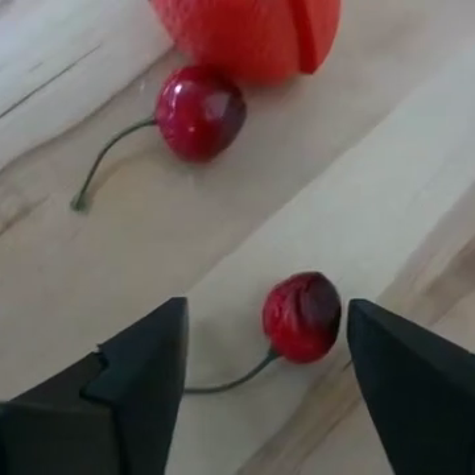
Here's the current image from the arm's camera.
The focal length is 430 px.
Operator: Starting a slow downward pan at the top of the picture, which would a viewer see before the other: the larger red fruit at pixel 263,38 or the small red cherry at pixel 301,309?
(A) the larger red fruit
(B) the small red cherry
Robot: (A) the larger red fruit
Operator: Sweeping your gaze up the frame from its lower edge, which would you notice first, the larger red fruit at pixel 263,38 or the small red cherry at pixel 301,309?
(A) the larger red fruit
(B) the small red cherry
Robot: (B) the small red cherry
